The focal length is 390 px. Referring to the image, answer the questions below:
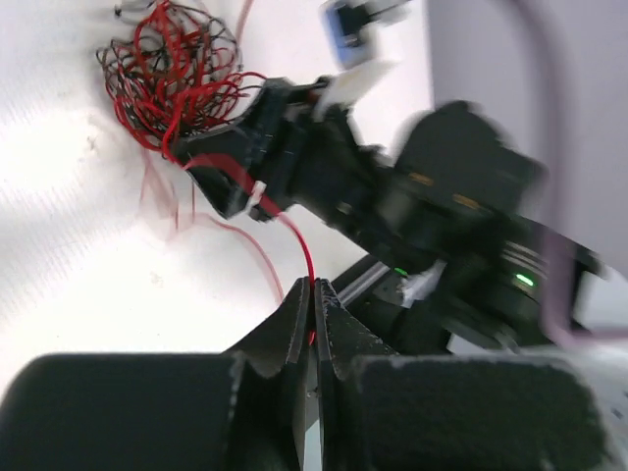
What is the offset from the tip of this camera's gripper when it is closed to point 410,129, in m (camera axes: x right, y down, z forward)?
(0.047, -0.071, 0.035)

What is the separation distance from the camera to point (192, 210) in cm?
34.2

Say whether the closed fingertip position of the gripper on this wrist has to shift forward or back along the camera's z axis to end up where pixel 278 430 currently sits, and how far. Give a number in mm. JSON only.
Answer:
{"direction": "back", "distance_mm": 94}

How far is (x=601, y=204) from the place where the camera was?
22.36 inches

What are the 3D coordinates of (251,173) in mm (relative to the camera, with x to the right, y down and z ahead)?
(-43, -45, 254)

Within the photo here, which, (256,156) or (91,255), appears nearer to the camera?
(256,156)

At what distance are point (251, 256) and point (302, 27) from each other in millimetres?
247

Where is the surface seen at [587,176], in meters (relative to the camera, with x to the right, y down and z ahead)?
(0.400, -0.097, 0.562)

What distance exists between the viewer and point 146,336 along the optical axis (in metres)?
0.328

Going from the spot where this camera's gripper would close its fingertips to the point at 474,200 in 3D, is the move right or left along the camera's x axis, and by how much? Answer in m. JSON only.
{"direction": "right", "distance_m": 0.073}

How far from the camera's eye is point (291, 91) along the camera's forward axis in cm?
22.4

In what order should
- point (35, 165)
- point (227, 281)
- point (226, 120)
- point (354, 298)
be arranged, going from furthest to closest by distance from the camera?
point (354, 298) > point (227, 281) > point (226, 120) > point (35, 165)

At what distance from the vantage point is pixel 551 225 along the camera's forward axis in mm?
626

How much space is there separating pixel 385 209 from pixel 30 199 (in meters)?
0.232

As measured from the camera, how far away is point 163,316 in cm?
33.6

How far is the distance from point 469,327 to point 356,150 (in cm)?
12.9

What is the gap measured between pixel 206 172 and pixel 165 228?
7.9 centimetres

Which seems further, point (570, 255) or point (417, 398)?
point (570, 255)

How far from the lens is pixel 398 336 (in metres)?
0.461

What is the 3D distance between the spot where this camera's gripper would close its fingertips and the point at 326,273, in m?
0.342

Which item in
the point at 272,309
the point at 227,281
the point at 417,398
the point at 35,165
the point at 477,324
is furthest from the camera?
the point at 272,309

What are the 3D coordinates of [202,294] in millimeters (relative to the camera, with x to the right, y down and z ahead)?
(-108, 50, 363)

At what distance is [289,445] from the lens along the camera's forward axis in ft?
0.208

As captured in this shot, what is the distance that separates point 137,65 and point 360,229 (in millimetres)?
209

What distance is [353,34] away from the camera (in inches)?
8.53

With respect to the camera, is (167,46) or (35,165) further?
(167,46)

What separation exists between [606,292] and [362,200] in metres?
0.164
